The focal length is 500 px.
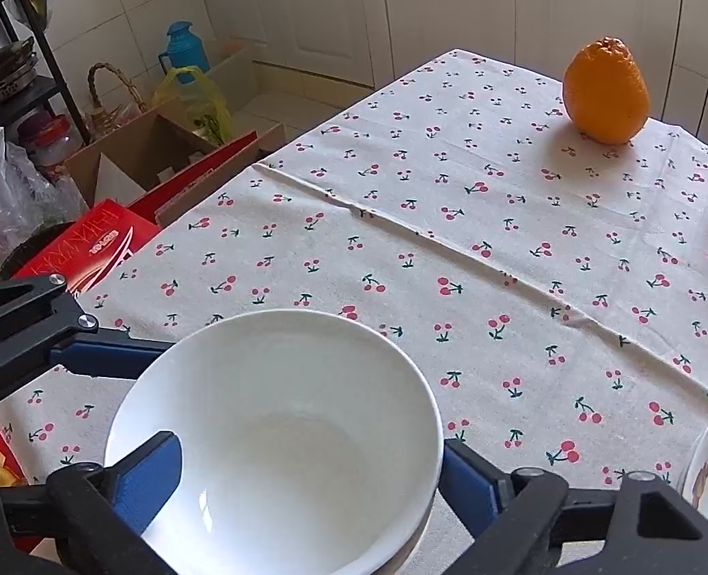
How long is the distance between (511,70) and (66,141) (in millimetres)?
1261

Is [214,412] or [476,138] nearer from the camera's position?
[214,412]

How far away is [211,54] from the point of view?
5.548 feet

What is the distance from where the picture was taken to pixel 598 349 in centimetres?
27.3

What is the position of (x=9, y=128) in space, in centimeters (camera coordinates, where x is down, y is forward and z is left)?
(-50.9, 123.5, 102.6)

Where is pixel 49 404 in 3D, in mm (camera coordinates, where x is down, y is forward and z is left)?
(74, 281, 197)

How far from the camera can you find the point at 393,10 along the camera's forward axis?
123.0cm

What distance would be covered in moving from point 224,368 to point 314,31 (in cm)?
155.4

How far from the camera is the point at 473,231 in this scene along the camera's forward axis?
0.348 m

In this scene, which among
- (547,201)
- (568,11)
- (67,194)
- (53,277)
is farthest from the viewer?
(67,194)

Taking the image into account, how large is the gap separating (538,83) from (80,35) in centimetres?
158.0

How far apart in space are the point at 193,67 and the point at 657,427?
4.308 feet

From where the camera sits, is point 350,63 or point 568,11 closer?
point 568,11

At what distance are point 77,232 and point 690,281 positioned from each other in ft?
2.361

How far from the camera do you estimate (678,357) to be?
0.263 m

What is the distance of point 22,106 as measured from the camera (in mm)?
1119

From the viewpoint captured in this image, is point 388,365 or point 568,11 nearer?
point 388,365

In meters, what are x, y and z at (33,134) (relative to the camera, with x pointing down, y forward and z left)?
(-0.477, 1.250, 0.936)

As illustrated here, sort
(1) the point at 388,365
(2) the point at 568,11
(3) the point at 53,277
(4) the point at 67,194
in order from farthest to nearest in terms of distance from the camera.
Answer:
(4) the point at 67,194 → (2) the point at 568,11 → (3) the point at 53,277 → (1) the point at 388,365

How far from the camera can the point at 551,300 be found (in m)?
0.297

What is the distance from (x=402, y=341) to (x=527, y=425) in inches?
3.43

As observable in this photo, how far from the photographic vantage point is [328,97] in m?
1.636

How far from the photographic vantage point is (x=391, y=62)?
4.487 feet
